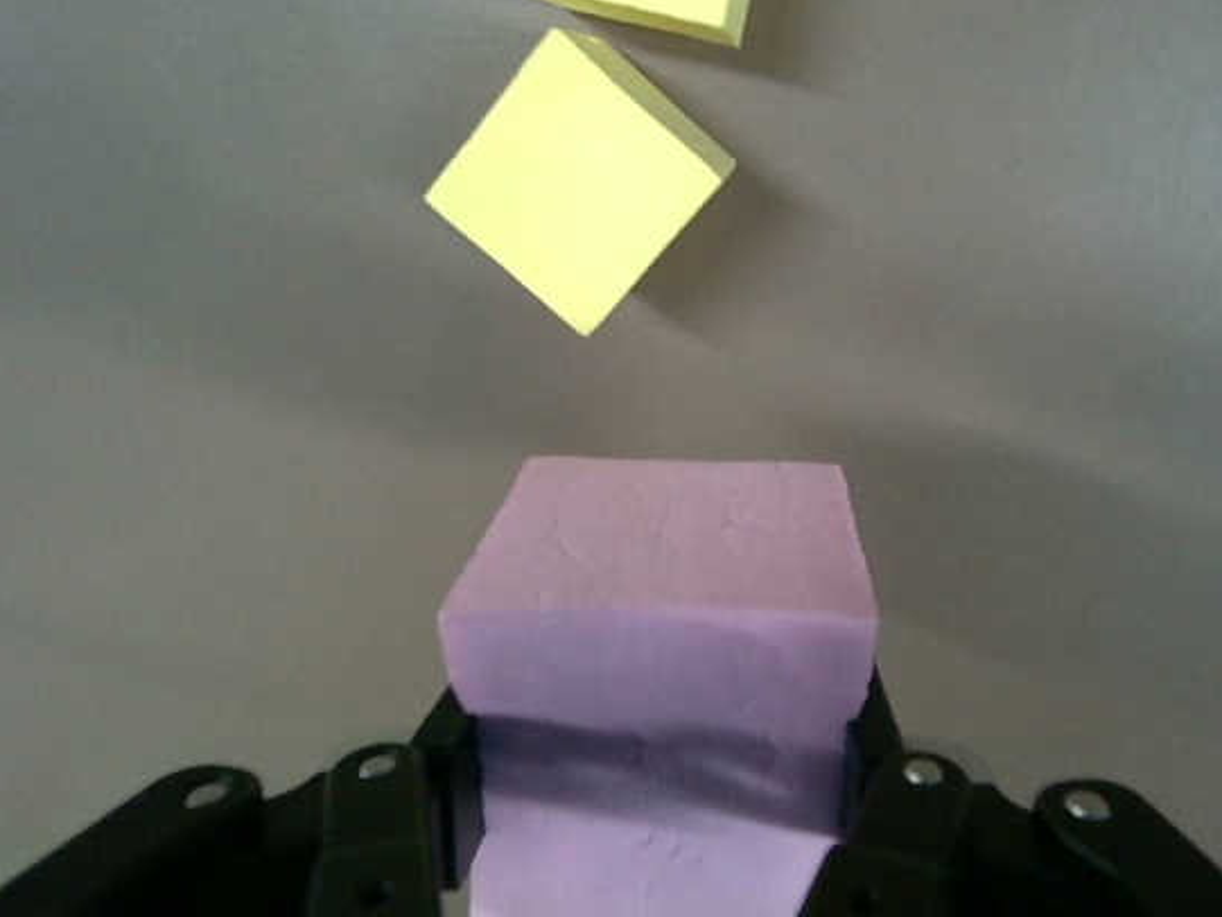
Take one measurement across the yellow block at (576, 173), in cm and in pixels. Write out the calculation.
Actual span ≈ 5.8 cm
Edge pixels: (495, 104), (663, 248)
Span in the image = √((663 − 495)² + (248 − 104)²) = 221 px
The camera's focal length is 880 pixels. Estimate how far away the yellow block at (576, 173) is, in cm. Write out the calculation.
Distance from the camera = focal length × actual span / span in the image = 880 × 5.8 / 221 = 23.1 cm
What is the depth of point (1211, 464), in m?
0.307
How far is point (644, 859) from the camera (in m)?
0.134
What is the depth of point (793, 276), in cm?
30.2
